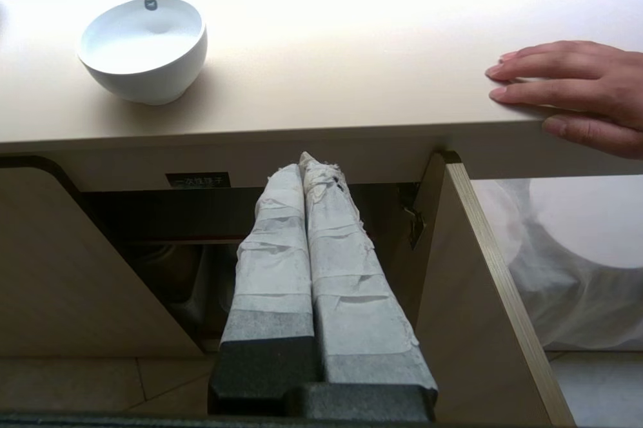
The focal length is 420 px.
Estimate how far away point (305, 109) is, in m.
0.38
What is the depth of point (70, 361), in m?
1.18
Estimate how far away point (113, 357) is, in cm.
116.0
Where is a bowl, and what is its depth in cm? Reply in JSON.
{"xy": [142, 46], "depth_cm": 41.2}
